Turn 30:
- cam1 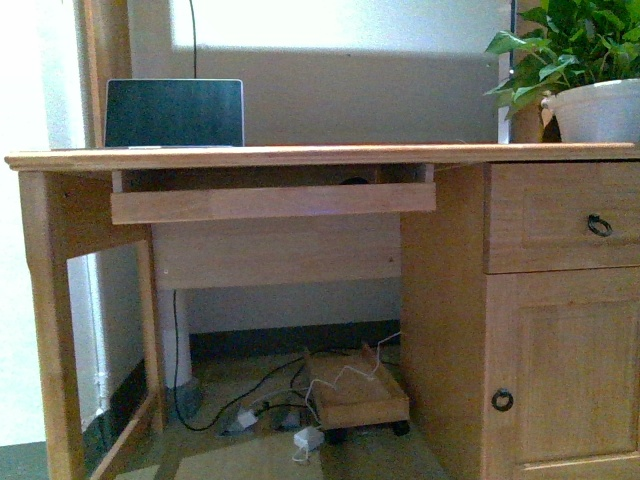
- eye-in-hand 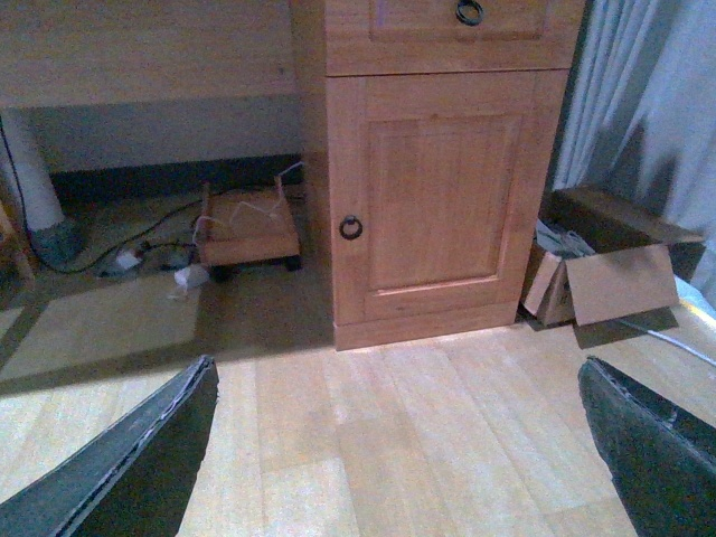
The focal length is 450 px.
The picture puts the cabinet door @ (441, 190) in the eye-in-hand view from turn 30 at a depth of seventy-nine centimetres.
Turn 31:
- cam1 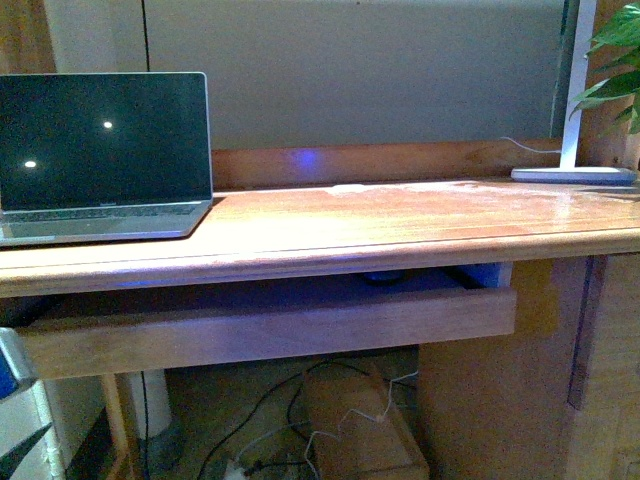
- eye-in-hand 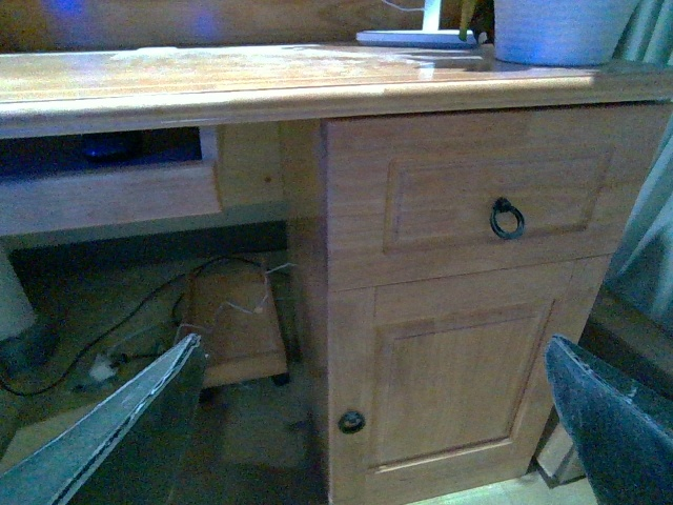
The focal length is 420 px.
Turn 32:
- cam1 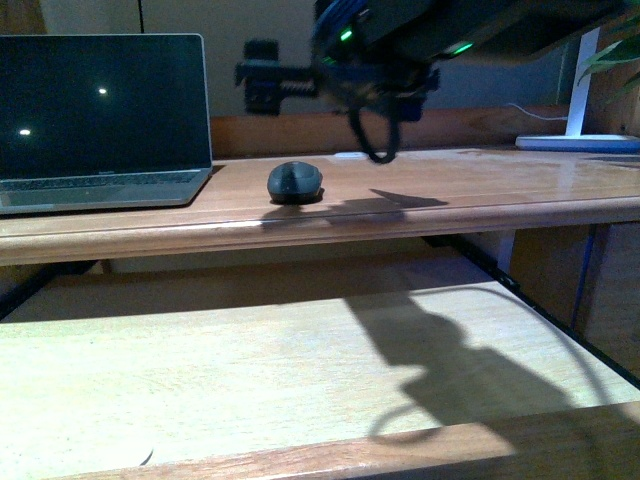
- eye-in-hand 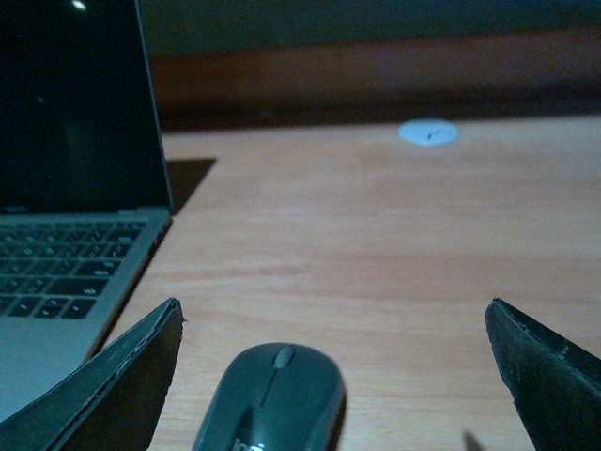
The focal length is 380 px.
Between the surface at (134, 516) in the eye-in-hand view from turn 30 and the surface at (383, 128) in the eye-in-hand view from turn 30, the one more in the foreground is the surface at (134, 516) in the eye-in-hand view from turn 30.
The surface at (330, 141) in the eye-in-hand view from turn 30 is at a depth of seventy-one centimetres.
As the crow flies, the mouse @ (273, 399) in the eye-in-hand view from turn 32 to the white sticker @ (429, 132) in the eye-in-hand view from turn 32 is thirty-eight centimetres.
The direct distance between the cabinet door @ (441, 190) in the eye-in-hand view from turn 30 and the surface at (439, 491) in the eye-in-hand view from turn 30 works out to forty-nine centimetres.
